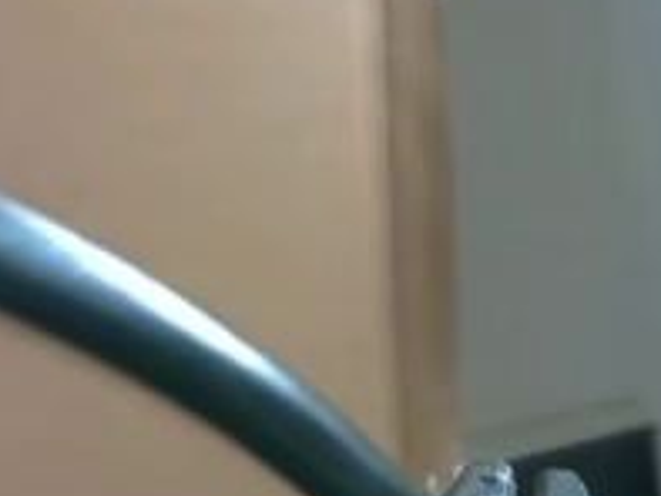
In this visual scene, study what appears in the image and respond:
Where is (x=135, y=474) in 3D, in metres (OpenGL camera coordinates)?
(-0.083, -0.100, -0.524)

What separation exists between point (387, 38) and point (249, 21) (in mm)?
74

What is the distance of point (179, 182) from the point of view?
52.3 centimetres

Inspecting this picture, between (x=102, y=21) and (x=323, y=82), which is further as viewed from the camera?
(x=323, y=82)

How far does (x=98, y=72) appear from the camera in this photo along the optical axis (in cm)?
50.4

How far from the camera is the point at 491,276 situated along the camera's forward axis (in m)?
2.42

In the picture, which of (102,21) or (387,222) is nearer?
(102,21)

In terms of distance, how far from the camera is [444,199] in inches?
22.92

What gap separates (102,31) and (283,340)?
0.17 m

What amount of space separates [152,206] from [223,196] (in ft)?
0.11

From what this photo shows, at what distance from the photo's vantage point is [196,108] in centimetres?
52.3

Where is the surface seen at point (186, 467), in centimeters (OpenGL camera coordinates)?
(-6.3, -9.9, -53.3)

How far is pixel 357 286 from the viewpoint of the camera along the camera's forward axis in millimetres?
564

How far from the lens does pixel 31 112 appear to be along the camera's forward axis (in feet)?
1.62

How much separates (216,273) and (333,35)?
13.1cm

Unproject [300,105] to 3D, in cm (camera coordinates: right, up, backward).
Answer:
(-1.3, 7.1, -54.4)

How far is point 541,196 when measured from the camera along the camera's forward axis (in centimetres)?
246.2

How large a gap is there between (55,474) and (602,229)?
2.16 m

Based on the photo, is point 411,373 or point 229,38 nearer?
point 229,38

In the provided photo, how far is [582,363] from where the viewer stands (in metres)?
2.53

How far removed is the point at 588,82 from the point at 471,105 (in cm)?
32.1
